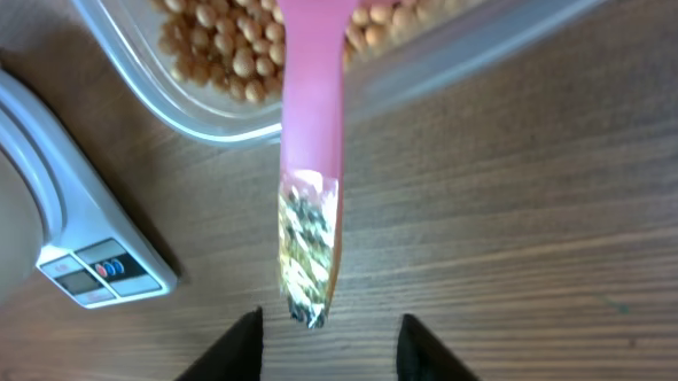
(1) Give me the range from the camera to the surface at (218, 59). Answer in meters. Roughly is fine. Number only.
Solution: 0.13
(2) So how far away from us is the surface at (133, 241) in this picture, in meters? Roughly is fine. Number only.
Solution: 0.27
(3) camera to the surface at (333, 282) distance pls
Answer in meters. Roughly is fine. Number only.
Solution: 0.11
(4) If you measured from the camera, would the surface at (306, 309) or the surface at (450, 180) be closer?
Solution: surface at (306, 309)
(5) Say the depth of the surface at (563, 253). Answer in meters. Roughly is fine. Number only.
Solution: 0.17
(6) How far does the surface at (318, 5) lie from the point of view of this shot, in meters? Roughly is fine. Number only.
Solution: 0.09
